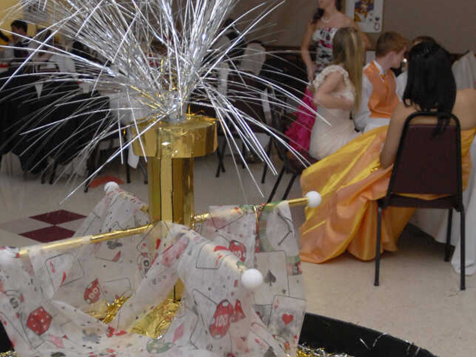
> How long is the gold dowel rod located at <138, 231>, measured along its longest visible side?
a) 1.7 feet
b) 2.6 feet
a
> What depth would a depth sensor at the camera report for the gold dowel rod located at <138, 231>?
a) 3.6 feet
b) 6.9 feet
b
